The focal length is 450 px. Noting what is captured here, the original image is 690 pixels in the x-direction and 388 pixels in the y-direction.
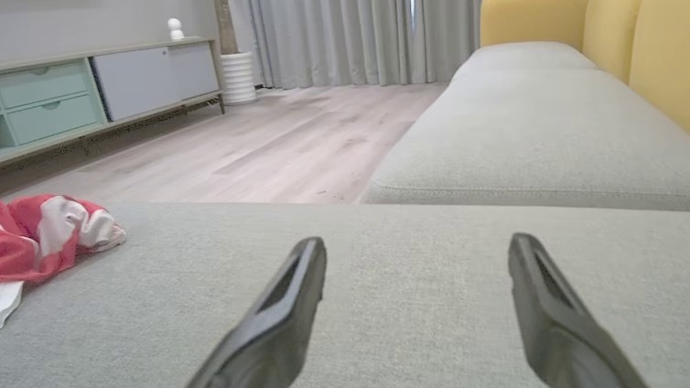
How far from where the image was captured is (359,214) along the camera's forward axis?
1.578ft

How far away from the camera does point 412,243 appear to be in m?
0.39

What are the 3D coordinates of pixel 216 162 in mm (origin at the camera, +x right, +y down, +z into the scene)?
(-574, -141, 2157)

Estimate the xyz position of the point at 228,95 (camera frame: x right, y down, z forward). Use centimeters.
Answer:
(-84.1, -71.8, 349.6)

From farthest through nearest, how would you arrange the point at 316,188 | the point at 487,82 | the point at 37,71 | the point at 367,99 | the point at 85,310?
the point at 367,99
the point at 37,71
the point at 316,188
the point at 487,82
the point at 85,310

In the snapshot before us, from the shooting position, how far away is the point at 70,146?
2671 mm

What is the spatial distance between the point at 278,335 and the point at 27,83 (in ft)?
8.04

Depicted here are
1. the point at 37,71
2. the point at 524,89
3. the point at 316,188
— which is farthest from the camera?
the point at 37,71

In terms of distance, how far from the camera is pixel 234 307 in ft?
1.11

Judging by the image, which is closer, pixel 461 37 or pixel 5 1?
pixel 5 1

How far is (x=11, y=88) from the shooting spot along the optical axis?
2.04 meters

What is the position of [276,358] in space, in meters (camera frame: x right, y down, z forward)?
(-0.012, 0.028, 0.079)

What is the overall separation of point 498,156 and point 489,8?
231.7 centimetres

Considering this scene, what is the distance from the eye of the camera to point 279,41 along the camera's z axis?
4.12m

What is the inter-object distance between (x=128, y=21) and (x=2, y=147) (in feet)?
4.12

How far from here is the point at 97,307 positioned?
369 millimetres

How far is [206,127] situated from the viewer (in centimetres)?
288.8

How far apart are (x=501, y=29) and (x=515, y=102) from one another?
1.95 m

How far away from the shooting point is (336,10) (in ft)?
12.63

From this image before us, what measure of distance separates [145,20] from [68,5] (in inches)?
20.62

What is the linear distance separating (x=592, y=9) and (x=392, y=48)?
184.7 centimetres

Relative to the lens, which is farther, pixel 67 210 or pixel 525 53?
pixel 525 53
